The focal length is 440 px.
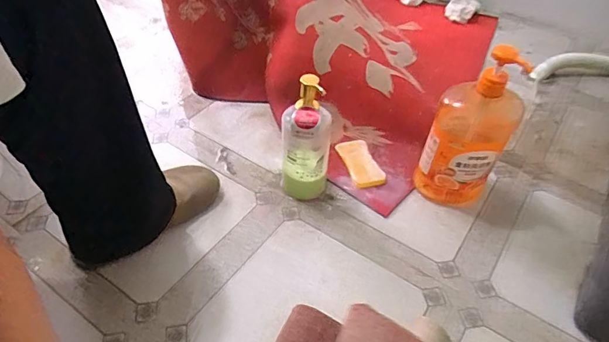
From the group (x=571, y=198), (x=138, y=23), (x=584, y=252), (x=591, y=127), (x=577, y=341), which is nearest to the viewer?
(x=577, y=341)

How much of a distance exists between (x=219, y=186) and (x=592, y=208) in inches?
24.48

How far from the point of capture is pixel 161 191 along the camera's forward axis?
24.05 inches

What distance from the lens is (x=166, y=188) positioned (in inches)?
24.58

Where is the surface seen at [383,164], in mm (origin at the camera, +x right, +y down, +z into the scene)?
(142, -11, 780)

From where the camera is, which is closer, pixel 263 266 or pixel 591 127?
pixel 263 266

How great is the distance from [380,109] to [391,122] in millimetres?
34

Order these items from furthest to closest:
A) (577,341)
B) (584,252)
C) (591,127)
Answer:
(591,127), (584,252), (577,341)

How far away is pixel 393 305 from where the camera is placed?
59.0cm

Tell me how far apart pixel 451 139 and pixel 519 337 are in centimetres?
27.9

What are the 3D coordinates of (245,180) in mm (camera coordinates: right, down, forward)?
(-101, 16, 748)

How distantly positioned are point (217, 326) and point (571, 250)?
20.88 inches

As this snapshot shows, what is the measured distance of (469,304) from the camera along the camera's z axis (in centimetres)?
60.0

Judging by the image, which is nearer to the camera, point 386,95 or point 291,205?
point 291,205

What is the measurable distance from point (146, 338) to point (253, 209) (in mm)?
243

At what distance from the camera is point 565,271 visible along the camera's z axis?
2.070ft

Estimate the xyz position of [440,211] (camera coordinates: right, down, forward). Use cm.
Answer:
(22.2, 6.6, 71.6)

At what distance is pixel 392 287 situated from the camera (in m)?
0.61

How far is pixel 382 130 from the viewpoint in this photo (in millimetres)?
826

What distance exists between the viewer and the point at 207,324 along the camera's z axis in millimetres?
571

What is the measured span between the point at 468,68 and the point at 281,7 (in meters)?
0.49

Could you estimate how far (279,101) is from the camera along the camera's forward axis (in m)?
0.88

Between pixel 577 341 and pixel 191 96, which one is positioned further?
pixel 191 96
